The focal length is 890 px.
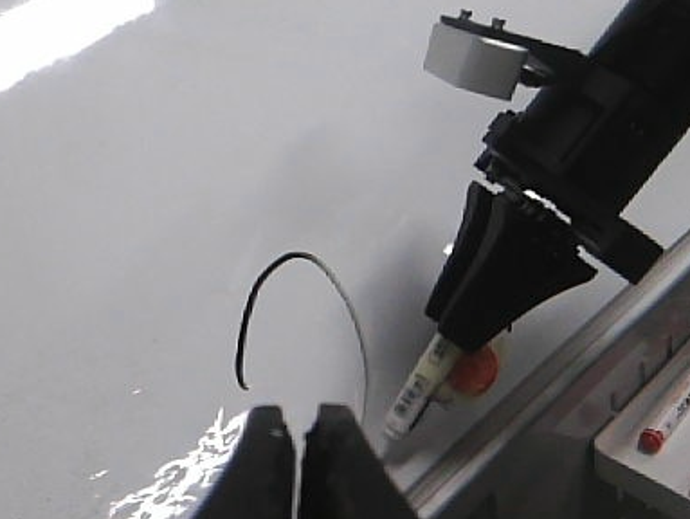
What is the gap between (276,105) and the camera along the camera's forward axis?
19.50 inches

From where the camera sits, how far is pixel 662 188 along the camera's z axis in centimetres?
60.8

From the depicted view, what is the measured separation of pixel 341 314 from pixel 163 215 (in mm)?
107

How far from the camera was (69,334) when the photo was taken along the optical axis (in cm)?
40.5

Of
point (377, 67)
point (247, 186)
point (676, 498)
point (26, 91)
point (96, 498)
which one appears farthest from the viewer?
point (676, 498)

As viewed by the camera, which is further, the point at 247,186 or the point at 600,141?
the point at 247,186

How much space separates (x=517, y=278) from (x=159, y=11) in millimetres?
241

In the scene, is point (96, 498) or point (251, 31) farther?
point (251, 31)

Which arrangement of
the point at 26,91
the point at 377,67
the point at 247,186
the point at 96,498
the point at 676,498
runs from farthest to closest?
the point at 676,498 > the point at 377,67 > the point at 247,186 > the point at 26,91 > the point at 96,498

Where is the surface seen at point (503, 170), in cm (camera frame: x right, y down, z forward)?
(7.5, -4.2, 42.4)

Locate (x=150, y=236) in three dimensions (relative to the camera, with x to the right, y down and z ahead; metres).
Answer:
(-0.097, -0.011, 0.437)

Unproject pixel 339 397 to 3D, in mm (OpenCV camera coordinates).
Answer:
(-3, 70, 455)

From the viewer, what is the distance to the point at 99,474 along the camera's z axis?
0.394 m

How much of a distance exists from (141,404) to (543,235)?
19.9 cm

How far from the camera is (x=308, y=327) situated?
46.0 cm

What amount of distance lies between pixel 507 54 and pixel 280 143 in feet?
0.520

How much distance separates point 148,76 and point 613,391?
1.314ft

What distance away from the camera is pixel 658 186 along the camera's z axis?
608 millimetres

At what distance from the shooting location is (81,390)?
40.1 centimetres

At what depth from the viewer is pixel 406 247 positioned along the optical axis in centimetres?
50.2

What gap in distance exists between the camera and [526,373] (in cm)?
51.0

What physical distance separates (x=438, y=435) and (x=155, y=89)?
23.5 centimetres

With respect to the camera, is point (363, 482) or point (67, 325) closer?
point (363, 482)
